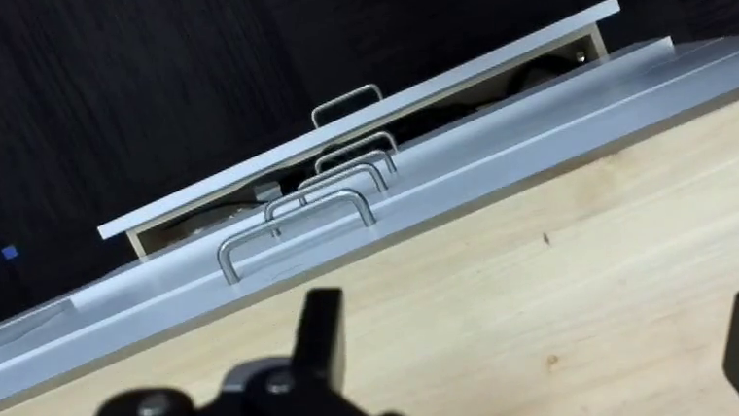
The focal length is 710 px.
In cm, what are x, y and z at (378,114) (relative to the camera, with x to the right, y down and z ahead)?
(1.3, -12.5, 96.2)

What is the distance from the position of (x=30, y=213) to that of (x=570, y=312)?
1.132m

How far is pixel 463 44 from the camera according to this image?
1.147 m

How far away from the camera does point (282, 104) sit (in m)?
1.187

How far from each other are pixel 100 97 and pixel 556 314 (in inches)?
41.03

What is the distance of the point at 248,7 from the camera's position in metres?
1.169

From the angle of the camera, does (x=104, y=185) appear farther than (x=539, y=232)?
Yes

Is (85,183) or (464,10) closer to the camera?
(464,10)

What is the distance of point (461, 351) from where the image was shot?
355 mm

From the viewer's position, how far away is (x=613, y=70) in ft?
2.578

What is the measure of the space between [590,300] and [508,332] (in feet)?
0.143

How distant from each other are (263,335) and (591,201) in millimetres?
175

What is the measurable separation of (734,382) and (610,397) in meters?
0.214

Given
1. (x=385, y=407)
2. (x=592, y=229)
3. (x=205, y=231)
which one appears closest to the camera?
(x=592, y=229)

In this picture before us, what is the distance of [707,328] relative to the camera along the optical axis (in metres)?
0.344

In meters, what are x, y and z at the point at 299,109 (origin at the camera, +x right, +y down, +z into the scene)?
(-0.112, -0.161, 1.185)

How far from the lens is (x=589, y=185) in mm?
337

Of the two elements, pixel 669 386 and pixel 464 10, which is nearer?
pixel 669 386

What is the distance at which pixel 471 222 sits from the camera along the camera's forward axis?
1.130 feet

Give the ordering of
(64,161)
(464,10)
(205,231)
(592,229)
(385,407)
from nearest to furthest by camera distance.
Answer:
(592,229) < (385,407) < (205,231) < (464,10) < (64,161)

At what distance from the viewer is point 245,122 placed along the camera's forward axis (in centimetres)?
119.6

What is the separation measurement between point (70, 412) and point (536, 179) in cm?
26.8

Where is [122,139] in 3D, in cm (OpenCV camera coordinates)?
(-41.1, -11.3, 122.0)
